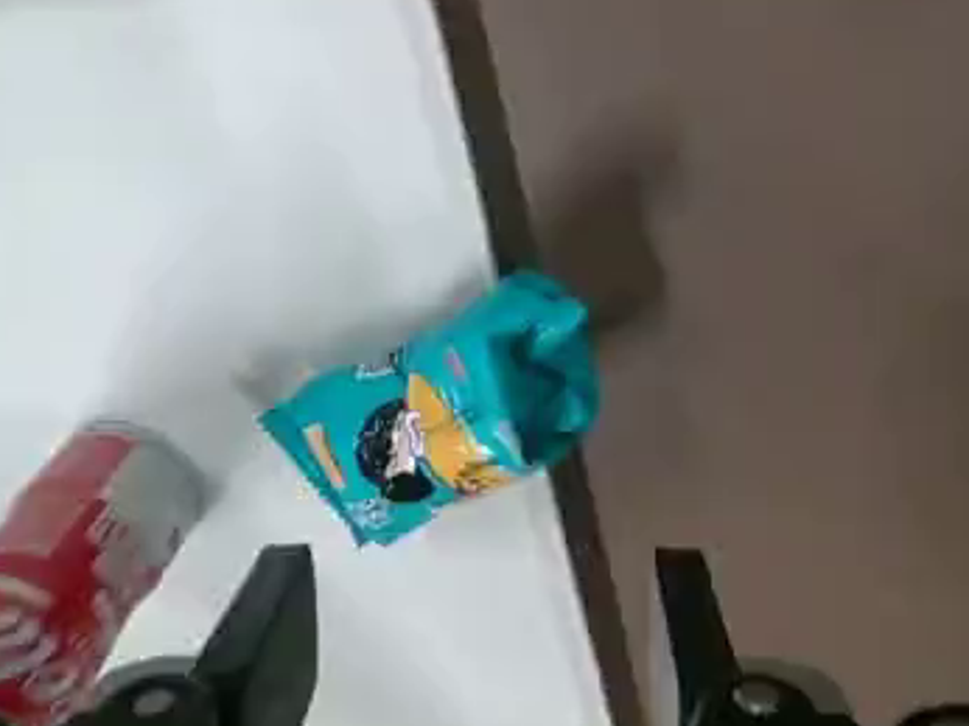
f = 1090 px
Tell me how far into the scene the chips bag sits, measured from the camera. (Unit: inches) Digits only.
11.5
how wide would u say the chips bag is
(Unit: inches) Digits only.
1.8
